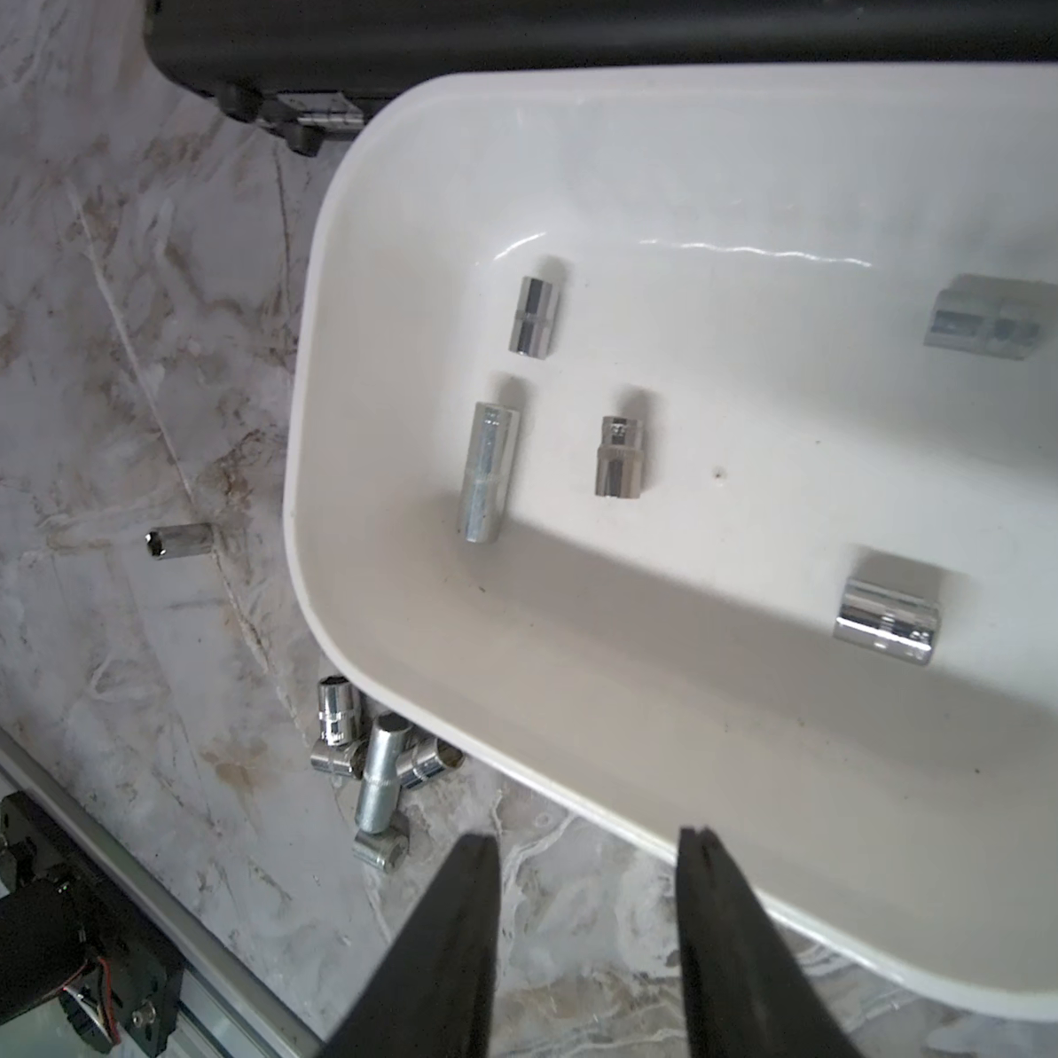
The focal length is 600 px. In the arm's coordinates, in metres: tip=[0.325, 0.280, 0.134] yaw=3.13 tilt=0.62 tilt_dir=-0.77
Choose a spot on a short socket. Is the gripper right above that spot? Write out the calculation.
Short socket: pixel (623, 431)
Spot straight below the gripper: (749, 673)
Gap right in the image ≈ -0.040 m
Gap up in the image ≈ 0.074 m
Image right, in the arm's axes = (cos(yaw), sin(yaw)) = (cos(3.13), sin(3.13)) = (-1.000, 0.012)
Image up, in the arm's axes = (-sin(yaw), cos(yaw)) = (-0.012, -1.000)
Move = gap right · image right + gap up · image up = -0.040 · (-1.000, 0.012) + 0.074 · (-0.012, -1.000) = (0.039, -0.074) m
New position = tip + move = (0.325, 0.280) + (0.039, -0.074) = (0.364, 0.206) m
Distance to move = √(0.039² + (-0.074)²) = 0.084 m
Lined up (within 0.02 m)? 0.084 ≥ 0.02, so no
